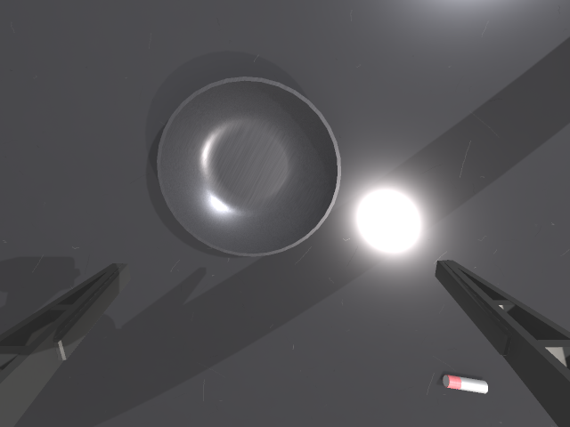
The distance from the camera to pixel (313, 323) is 15.7 inches.
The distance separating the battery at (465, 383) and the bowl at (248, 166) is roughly 14.3 inches.
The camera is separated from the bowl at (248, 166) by 13.0 inches.
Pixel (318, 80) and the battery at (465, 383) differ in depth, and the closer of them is pixel (318, 80).
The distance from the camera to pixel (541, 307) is 15.4 inches.
